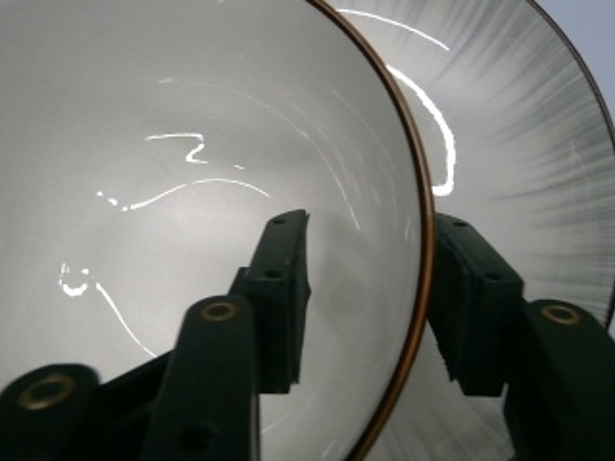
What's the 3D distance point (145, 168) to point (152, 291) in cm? approx. 5.2 centimetres
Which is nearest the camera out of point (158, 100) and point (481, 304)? point (481, 304)
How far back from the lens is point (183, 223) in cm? approx. 18.0 centimetres
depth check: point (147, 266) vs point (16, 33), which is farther point (147, 266)
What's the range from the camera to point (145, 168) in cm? approx. 17.9 centimetres
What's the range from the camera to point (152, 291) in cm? approx. 18.0 centimetres
